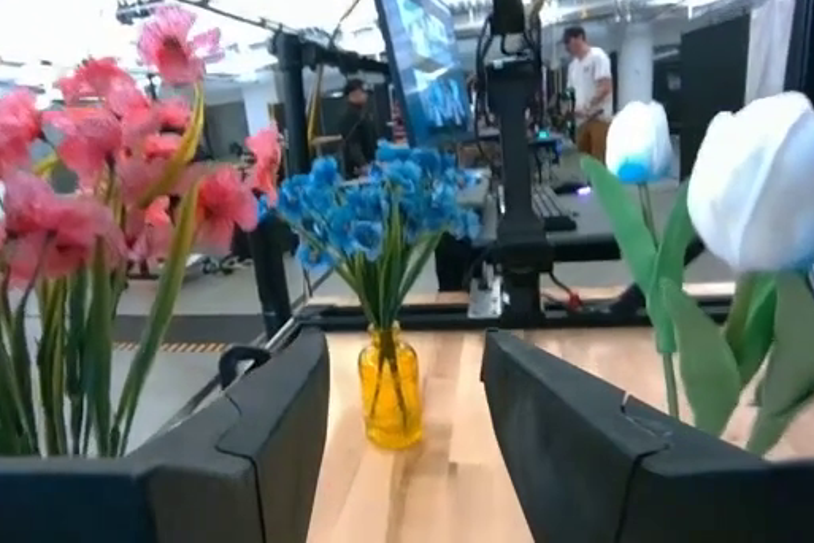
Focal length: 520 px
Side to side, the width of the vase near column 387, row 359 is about 5.8 cm.
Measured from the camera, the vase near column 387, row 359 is 53.1 cm away.
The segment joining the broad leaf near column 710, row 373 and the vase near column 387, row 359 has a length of 37.9 cm.
